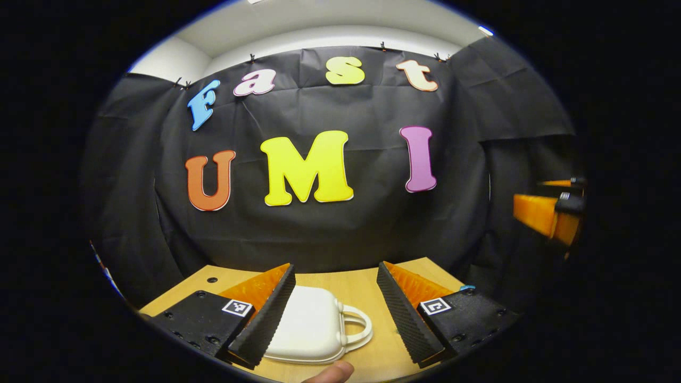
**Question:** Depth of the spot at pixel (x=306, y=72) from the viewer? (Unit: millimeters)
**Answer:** 556 millimeters

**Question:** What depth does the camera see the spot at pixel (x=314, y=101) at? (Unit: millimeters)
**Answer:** 569 millimeters

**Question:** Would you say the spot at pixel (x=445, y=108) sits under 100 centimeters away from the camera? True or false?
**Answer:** true

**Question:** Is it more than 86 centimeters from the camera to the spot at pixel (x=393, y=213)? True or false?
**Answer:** false

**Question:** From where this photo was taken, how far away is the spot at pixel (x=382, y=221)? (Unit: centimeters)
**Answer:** 58.3 centimeters

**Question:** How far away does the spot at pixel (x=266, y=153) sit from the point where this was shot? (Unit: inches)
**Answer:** 22.3 inches

